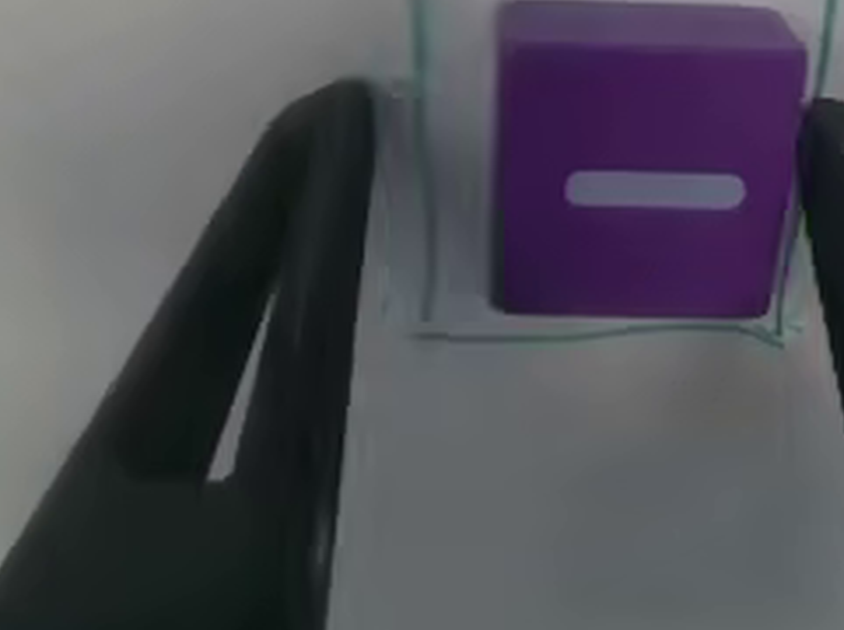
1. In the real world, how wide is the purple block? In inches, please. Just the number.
1.3
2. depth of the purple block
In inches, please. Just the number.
4.7
